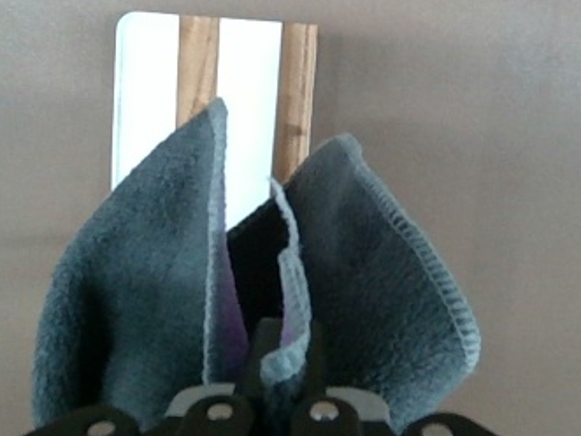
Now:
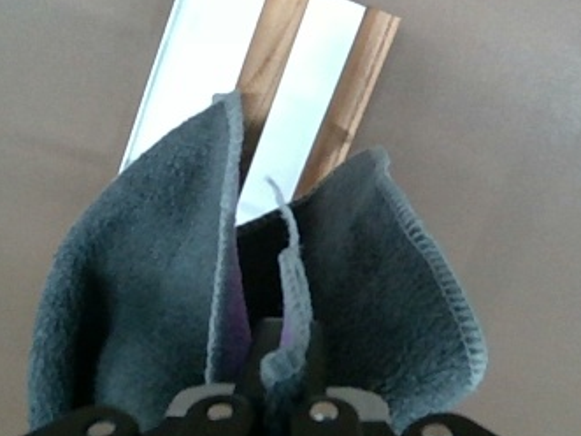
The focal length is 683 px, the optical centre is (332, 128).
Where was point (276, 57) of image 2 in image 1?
[203, 94]
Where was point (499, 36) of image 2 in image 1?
[433, 12]
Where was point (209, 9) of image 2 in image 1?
[150, 68]
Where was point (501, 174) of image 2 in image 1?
[477, 143]
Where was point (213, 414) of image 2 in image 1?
on the gripper
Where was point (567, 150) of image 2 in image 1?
[534, 101]
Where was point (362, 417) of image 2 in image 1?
on the gripper
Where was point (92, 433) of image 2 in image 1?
on the gripper
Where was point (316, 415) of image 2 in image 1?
on the gripper
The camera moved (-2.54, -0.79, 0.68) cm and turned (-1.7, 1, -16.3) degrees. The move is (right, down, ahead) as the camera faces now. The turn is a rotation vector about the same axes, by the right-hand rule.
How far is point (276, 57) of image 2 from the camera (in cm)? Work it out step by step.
Match in image 1: (203, 94)
Lens distortion: small
Without the rotation = (203, 94) rotated by (1.7, -1, 16.3) degrees = (208, 37)
Shift in x = 208 − 276 = -68 px
Pixels from centre = 208 − 332 = -124 px
Depth = (focal length × move right − pixels from centre × move ahead) / shift = (683 × (-2.54) − (-124) × 0.68) / (-68) = (-1734.82 − (-84.32)) / (-68) = -1650.5 / (-68) = 24.3 cm
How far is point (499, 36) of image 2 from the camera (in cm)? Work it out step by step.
Match in image 1: (433, 12)
Lens distortion: small
Without the rotation = (433, 12) rotated by (1.7, -1, 16.3) degrees = (453, 23)
Shift in x = 453 − 499 = -46 px
Pixels from centre = 453 − 332 = 121 px
Depth = (focal length × move right − pixels from centre × move ahead) / shift = (683 × (-2.54) − 121 × 0.68) / (-46) = (-1734.82 − 82.28) / (-46) = -1817.1 / (-46) = 39.5 cm
